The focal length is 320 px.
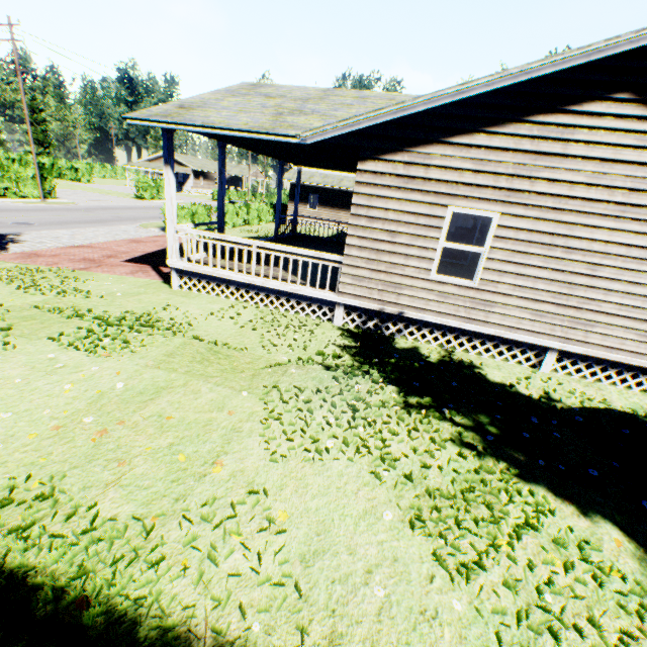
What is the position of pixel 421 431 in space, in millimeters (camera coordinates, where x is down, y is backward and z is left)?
(1343, -4035, -1217)

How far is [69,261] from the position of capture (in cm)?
1230

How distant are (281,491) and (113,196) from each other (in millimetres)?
46901

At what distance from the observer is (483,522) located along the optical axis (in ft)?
9.48

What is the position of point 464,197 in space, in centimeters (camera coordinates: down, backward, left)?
(-264, -678, -296)

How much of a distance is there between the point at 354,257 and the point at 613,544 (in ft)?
20.8

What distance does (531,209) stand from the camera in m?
6.54

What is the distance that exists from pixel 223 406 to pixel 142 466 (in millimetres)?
1126

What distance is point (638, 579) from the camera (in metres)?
2.58

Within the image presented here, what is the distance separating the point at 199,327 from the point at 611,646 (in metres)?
7.36

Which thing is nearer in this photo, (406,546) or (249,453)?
(406,546)

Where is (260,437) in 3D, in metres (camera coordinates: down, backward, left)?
(1.28, -3.63, 0.71)

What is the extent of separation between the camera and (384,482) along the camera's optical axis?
10.6 ft

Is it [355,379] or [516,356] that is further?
[516,356]

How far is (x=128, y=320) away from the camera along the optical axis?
6.18m

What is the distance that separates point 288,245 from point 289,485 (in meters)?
12.9

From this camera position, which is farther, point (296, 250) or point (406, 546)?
point (296, 250)

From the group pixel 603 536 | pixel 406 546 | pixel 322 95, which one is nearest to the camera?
pixel 406 546

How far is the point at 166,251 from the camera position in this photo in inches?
605

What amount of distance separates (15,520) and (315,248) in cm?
1366

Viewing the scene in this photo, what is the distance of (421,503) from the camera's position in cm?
298

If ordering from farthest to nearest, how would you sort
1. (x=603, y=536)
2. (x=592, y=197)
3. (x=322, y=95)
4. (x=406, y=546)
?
(x=322, y=95)
(x=592, y=197)
(x=603, y=536)
(x=406, y=546)

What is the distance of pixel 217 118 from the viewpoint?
7598mm
